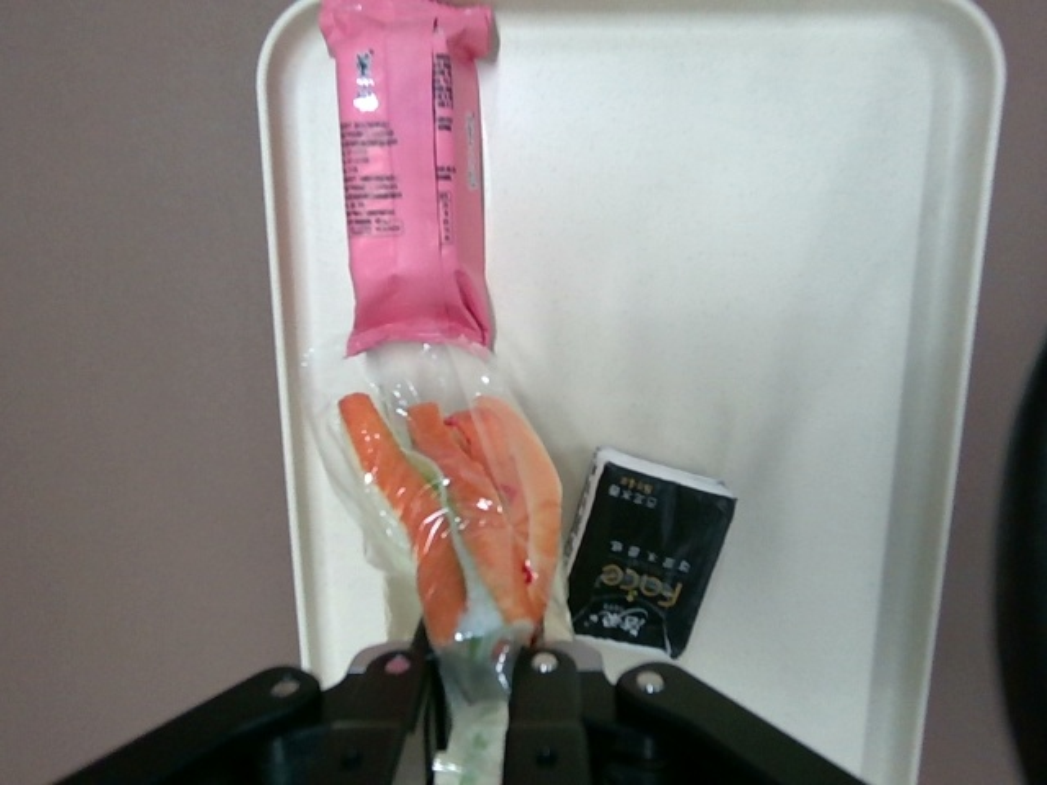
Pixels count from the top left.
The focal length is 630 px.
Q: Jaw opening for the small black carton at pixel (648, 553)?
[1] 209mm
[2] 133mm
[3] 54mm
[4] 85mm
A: 3
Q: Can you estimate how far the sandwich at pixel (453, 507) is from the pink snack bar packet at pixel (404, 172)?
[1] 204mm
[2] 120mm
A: 2
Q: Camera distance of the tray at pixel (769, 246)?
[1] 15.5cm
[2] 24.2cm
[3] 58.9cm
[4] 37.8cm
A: 2
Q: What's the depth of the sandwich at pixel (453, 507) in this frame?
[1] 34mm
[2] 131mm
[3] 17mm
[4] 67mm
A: 2
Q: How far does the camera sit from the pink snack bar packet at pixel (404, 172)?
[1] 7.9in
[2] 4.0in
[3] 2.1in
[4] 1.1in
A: 1
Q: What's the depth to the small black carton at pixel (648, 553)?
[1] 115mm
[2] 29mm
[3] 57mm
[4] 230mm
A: 4
